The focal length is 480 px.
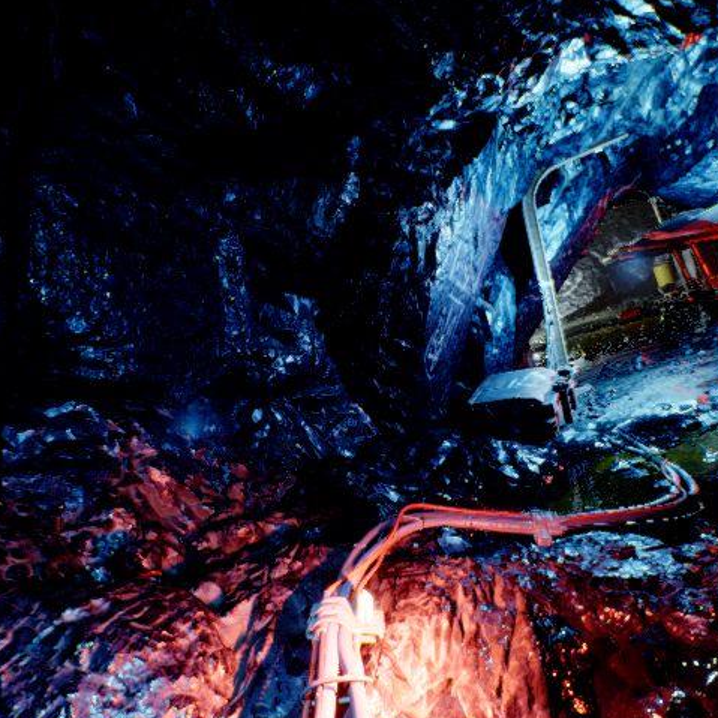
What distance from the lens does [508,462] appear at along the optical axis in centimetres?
529

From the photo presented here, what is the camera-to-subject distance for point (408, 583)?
274 cm

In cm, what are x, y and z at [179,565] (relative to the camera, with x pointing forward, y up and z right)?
(324, -140, -119)

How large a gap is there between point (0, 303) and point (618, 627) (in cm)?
396

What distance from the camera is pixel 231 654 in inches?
92.5

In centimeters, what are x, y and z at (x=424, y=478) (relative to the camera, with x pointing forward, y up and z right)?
(537, -139, 77)

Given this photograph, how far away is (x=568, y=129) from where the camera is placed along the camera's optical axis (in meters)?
6.79

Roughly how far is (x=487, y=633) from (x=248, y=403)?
9.02 ft

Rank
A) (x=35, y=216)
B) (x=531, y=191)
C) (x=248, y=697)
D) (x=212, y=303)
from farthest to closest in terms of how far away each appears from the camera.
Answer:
(x=531, y=191), (x=212, y=303), (x=35, y=216), (x=248, y=697)

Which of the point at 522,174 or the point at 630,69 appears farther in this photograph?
the point at 522,174

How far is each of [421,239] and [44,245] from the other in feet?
11.4

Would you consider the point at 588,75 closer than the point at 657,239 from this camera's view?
Yes

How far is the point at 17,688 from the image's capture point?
6.32ft

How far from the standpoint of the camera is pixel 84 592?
2.36 metres

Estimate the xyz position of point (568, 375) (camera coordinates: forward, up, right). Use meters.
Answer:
(6.75, -0.25, 3.08)

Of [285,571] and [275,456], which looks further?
[275,456]

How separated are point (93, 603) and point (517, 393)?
17.9 ft

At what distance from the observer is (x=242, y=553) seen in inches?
128

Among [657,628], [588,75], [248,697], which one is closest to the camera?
[248,697]

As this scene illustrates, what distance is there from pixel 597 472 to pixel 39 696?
4.74m

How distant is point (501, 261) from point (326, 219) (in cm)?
422

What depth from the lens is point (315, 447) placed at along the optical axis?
16.2ft

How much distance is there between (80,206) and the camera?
340cm
